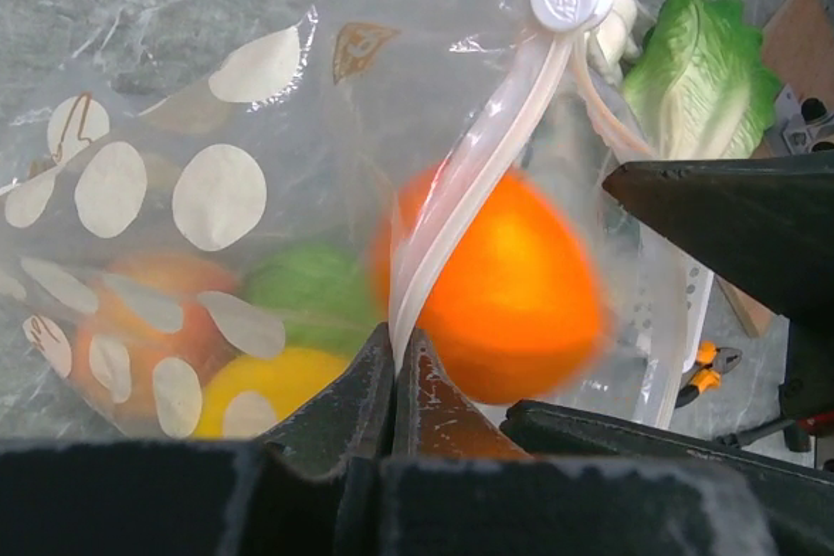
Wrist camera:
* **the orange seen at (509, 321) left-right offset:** 25 mm right
